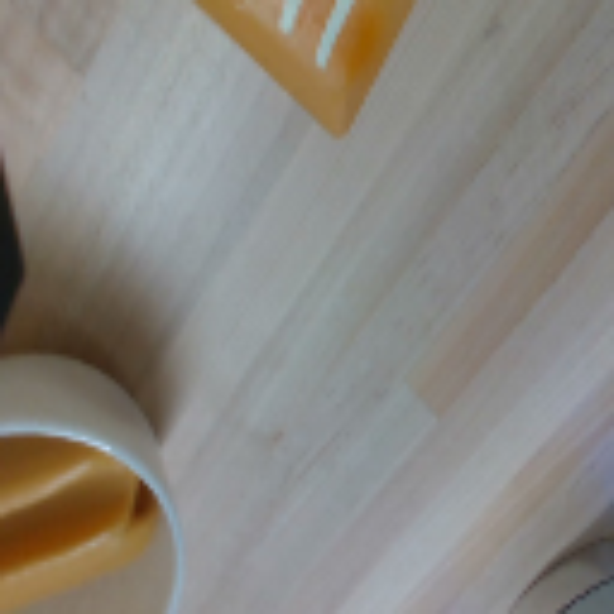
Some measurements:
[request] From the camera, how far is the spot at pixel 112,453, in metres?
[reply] ~0.211 m
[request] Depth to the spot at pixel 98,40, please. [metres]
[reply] ~0.191 m
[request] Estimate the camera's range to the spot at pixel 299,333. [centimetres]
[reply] ~26.0 cm
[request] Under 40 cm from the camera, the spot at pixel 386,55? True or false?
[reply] true
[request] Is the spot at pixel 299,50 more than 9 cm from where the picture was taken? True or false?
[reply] true
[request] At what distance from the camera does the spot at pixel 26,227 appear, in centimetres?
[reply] ~21.2 cm
